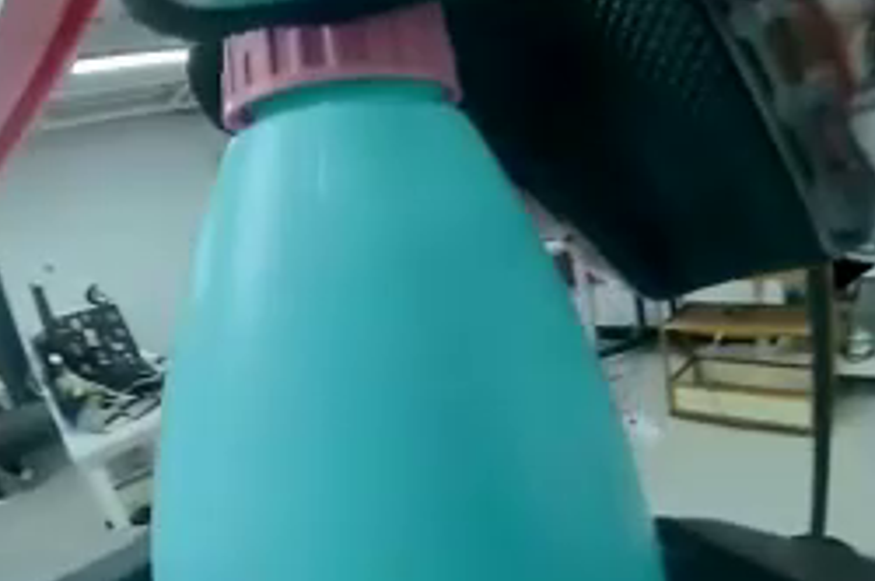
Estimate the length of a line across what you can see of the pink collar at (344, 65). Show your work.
Real size ≈ 4.0 cm
Edges: (217, 83), (453, 50)
Size in the image = √((453 - 217)² + (83 - 50)²) = 238 px
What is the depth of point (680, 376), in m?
2.49
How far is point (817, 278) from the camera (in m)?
1.17
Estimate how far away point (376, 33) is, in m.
0.08
